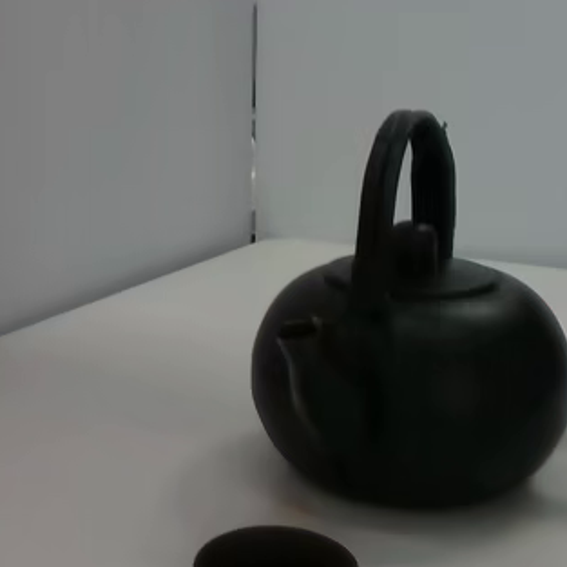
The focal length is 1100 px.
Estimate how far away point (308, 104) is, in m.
0.935
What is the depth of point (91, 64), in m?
0.743
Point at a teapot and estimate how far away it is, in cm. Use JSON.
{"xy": [415, 377], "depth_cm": 41.3}
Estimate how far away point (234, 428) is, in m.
0.533
